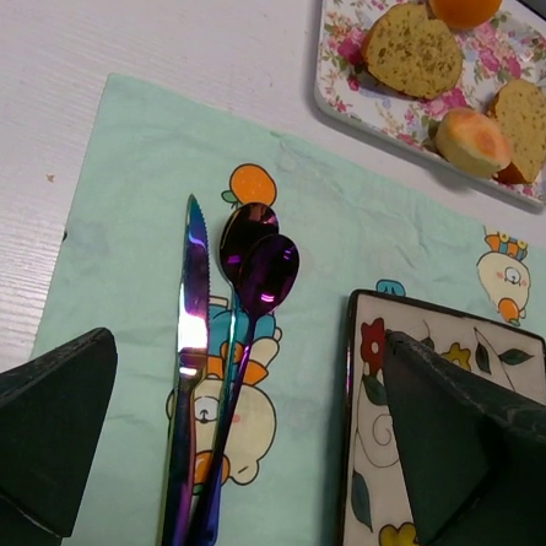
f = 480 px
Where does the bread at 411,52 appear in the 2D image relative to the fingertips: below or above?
In the 2D image, the bread at 411,52 is above the fingertips.

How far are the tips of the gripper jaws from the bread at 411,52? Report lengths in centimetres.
Around 34.2 cm, I'd say.

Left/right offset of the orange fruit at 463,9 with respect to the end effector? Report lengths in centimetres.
Maybe 18.8 cm right.

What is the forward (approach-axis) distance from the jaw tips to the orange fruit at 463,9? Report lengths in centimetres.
That'd be 40.1 cm.

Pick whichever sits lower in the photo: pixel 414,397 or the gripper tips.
Pixel 414,397 is lower in the photo.

